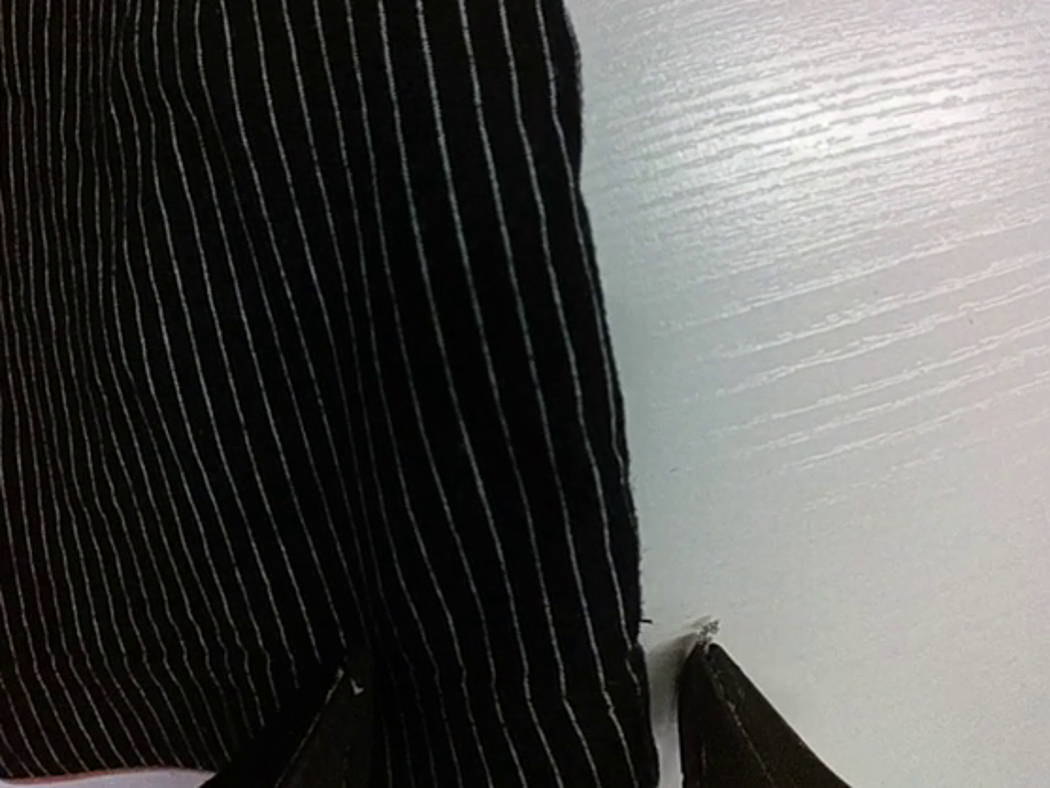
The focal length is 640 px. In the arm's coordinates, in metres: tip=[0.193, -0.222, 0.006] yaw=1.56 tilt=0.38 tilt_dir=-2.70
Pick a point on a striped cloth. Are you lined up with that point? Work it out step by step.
Striped cloth: pixel (283, 393)
Going straight down, the gripper lands at: (528, 672)
Offset right in the image ≈ -0.038 m
Offset up in the image ≈ 0.046 m
Image right, in the arm's axes = (cos(yaw), sin(yaw)) = (cos(1.56), sin(1.56)) = (0.011, 1.000)
Image up, in the arm's axes = (-sin(yaw), cos(yaw)) = (-1.000, 0.011)
Move = offset right × image right + offset up × image up = -0.038 × (0.011, 1.000) + 0.046 × (-1.000, 0.011) = (-0.046, -0.037) m
Goal = tip + move = (0.193, -0.222) + (-0.046, -0.037) = (0.147, -0.259) m
Length of the move = √((-0.046)² + (-0.037)²) = 0.059 m
Lined up (within 0.02 m)? 0.059 ≥ 0.02, so no
